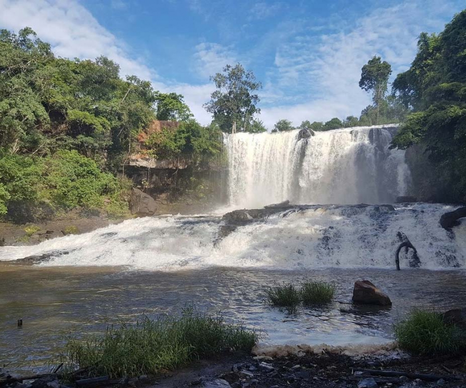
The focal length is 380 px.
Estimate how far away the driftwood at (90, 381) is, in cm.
446.9
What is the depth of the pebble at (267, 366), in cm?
517.6
